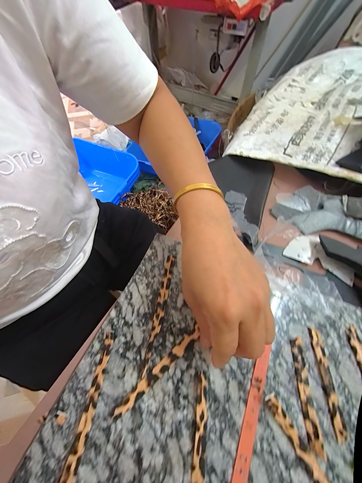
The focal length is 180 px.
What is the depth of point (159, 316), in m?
0.206
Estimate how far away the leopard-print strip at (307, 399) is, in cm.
17.2
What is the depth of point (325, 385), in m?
0.174
